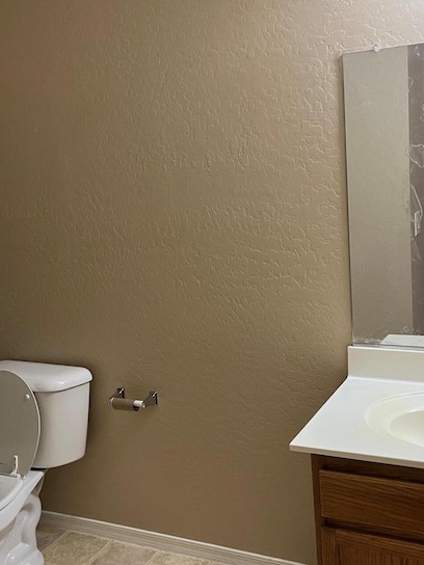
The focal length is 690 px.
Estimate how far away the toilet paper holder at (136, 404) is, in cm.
261.5
